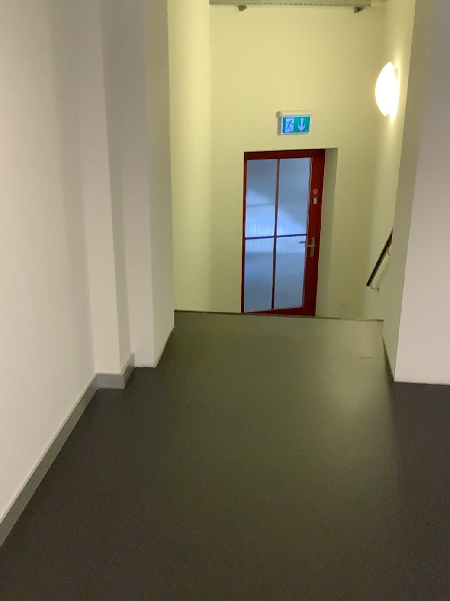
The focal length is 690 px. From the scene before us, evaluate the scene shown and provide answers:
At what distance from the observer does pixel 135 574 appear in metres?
2.18

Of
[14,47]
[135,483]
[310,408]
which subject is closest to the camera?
[14,47]

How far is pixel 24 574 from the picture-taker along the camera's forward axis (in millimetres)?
2172

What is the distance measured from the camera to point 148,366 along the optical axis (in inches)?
141

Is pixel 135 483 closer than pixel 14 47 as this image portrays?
No

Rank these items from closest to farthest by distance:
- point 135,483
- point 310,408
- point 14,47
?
point 14,47 → point 135,483 → point 310,408

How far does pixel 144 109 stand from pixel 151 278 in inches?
33.0

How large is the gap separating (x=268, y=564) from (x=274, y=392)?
3.98 ft

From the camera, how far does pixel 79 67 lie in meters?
2.86

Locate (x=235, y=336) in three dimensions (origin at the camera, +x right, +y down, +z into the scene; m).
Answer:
(0.06, 0.21, 4.00)

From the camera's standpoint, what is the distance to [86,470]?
272 centimetres

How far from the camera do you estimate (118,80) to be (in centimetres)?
312

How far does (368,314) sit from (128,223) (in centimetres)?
185

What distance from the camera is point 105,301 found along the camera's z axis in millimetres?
3385

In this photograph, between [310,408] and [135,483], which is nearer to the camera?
[135,483]

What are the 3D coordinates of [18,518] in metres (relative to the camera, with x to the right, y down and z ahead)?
(-0.72, 0.77, 2.42)

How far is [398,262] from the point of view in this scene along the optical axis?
3.31 meters

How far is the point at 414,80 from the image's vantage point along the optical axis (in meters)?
3.05

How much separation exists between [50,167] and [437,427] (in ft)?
6.49

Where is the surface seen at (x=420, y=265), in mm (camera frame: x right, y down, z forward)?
(921, -164, 3285)

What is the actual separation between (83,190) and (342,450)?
1578 millimetres

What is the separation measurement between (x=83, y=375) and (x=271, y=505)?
1173 mm
